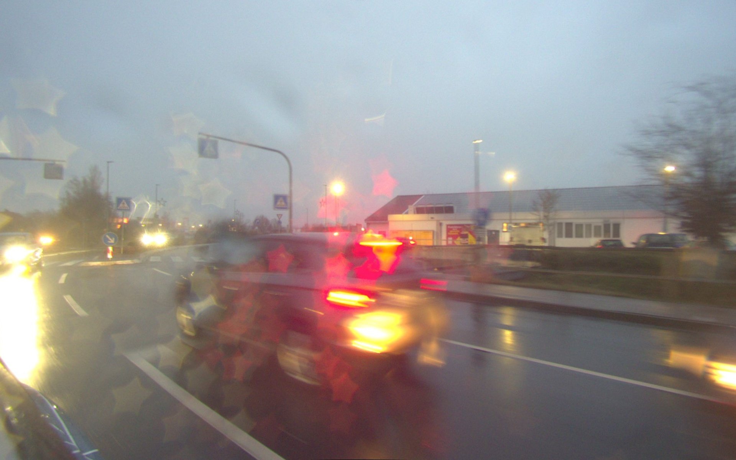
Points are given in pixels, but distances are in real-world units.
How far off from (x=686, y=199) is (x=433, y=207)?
115 ft

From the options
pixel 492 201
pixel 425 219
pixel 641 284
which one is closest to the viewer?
pixel 492 201

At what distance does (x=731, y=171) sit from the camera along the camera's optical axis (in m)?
12.3

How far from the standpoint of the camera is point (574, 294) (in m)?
9.61

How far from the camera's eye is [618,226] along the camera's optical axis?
37474 mm

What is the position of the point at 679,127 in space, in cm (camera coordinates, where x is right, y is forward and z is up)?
(1033, 1245, 320)

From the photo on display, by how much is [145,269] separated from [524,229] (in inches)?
870

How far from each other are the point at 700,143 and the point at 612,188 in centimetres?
321

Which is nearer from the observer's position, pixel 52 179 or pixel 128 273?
pixel 128 273

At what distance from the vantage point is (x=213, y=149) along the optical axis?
17967mm

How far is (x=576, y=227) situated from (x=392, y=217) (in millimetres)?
24603

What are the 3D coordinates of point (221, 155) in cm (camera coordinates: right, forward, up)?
(-665, 1806, 336)

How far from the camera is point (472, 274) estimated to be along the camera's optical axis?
1190 centimetres

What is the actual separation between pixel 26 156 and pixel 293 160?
1548cm

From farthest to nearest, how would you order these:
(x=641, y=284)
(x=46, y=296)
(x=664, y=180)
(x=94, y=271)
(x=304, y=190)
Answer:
(x=304, y=190) → (x=94, y=271) → (x=641, y=284) → (x=664, y=180) → (x=46, y=296)

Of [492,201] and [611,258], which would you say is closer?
[492,201]

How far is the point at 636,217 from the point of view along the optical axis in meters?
36.8

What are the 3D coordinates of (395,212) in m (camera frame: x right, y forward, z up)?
(5.04, 58.96, 2.43)

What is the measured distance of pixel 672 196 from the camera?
45.0 feet

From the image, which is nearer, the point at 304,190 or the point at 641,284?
the point at 641,284

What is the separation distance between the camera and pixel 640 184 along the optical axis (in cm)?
1495

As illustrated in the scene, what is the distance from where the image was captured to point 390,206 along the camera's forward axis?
62.5m

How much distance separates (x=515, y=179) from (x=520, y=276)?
6.14m
